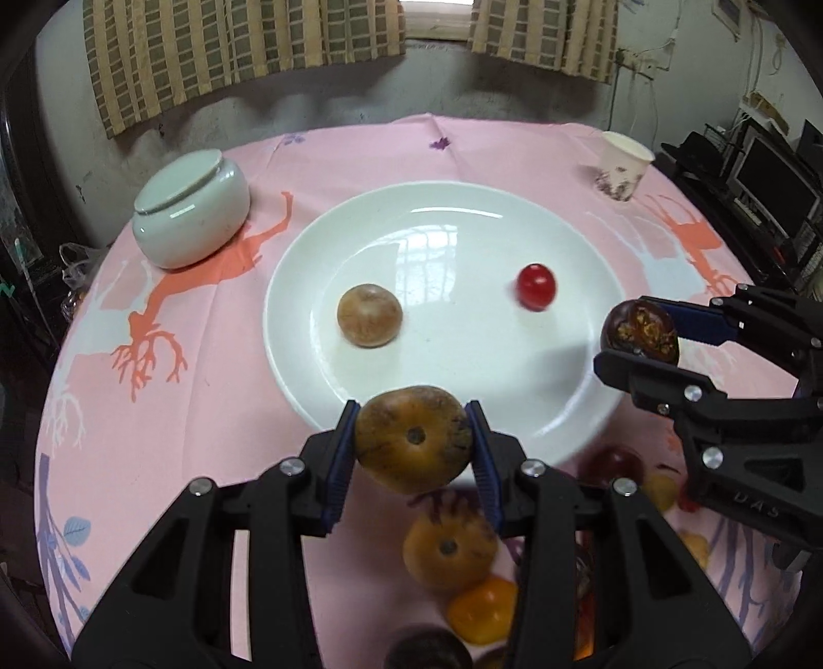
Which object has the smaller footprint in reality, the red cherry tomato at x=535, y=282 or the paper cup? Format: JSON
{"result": "red cherry tomato"}
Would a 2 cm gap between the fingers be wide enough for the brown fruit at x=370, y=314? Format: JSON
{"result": false}
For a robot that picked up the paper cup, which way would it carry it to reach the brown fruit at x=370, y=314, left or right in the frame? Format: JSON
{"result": "left"}
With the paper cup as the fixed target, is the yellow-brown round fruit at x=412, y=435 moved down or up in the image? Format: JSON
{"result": "up"}
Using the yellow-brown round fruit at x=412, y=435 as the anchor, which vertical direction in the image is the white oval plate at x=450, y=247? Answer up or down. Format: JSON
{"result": "up"}
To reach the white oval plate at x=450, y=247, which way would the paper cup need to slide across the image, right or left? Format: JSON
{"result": "left"}
